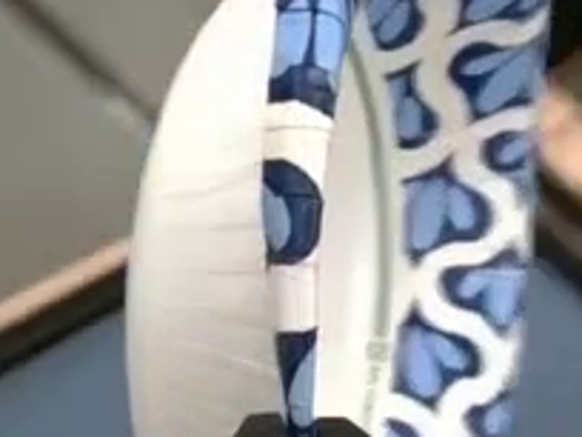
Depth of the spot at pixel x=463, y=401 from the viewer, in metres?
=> 0.211 m.
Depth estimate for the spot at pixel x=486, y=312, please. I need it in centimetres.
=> The depth is 21.4 cm.
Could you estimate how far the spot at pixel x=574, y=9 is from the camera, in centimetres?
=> Maybe 267.8 cm.
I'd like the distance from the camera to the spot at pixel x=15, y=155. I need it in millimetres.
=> The spot at pixel x=15, y=155 sits about 1885 mm away.
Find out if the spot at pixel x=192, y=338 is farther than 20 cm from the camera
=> no
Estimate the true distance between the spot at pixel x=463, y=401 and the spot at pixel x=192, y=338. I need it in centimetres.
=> Looks like 11.4 cm.
